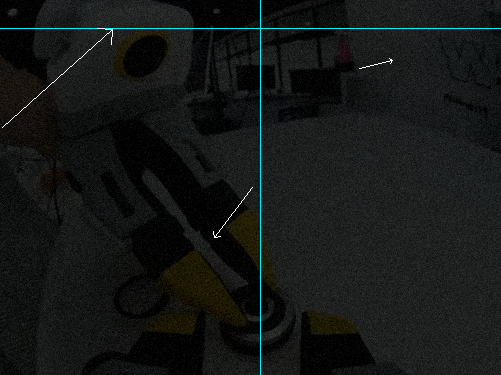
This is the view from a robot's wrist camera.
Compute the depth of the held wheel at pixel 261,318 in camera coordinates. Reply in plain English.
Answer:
Roughly 4.1 inches.
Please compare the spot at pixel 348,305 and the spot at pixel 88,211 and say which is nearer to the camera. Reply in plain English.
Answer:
Looks like the spot at pixel 88,211.
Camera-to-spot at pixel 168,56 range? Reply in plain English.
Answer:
Somewhere near 3.6 inches.
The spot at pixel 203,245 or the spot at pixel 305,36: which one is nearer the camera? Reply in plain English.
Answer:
The spot at pixel 203,245 is in front.
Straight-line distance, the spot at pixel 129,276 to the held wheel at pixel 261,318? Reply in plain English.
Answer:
About 4.7 inches, straight-line.
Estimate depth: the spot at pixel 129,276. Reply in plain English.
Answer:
It's 6.3 inches away.
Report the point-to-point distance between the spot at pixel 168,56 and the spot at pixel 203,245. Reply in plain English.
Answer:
About 6.0 inches apart.
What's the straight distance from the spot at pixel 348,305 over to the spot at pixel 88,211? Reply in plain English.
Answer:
Just about 6.2 inches.
